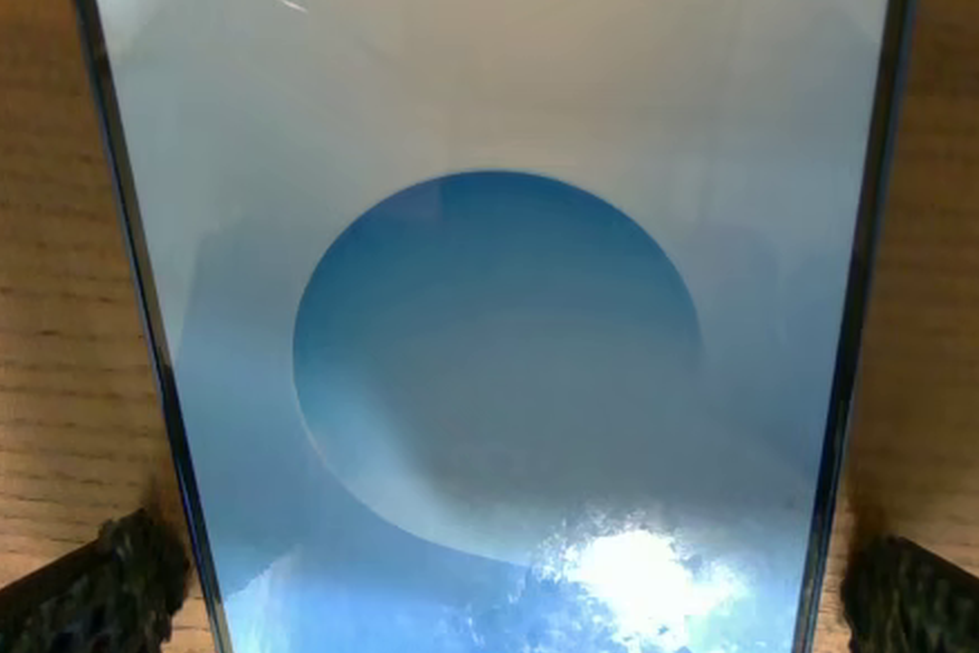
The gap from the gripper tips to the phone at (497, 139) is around 0.06 metres.
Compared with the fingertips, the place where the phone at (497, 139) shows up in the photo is higher.
